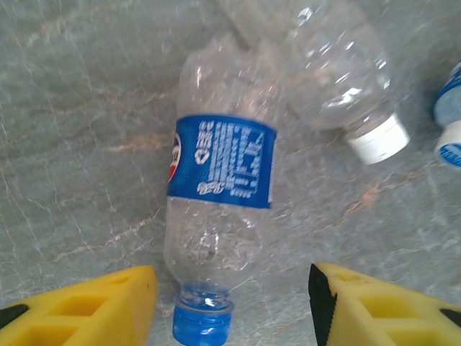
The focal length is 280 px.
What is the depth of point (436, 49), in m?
0.25
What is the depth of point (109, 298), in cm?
6.9
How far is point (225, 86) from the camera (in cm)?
13.6
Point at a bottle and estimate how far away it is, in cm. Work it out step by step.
Pixel: (229, 94)
Opposite edges: (168, 186), (271, 197)
Size in the image = √((271 − 168)² + (197 − 186)²) = 104 px
Physical size ≈ 5.1 cm
Distance from the camera = focal length × physical size / size in the image = 280 × 5.1 / 104 = 13.7 cm
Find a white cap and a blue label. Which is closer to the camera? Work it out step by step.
White cap: at (386, 140), depth ≈ 17.0 cm
Blue label: at (223, 153), depth ≈ 13.0 cm
Compare the depths: 13.0 < 17.0
Closer to the camera: blue label
